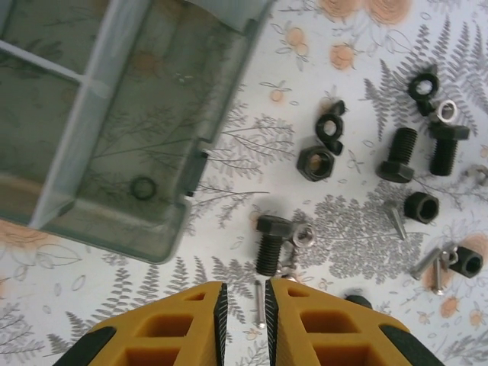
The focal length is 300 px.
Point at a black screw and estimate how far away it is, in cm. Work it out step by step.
Position in the image: (395, 171)
Edges: (391, 181), (415, 131)
Apparent size = √((415 − 391)² + (181 − 131)²) = 55 px
Real size ≈ 4.2 cm
Depth = focal length × real size / apparent size = 300 × 4.2 / 55 = 22.9 cm
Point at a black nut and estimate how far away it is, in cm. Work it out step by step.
Position in the image: (421, 207)
Edges: (405, 200), (437, 214)
Apparent size = √((437 − 405)² + (214 − 200)²) = 35 px
Real size ≈ 2.8 cm
Depth = focal length × real size / apparent size = 300 × 2.8 / 35 = 24.0 cm
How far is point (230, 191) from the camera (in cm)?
21.5
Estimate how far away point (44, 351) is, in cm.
20.2
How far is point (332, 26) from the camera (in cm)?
21.3
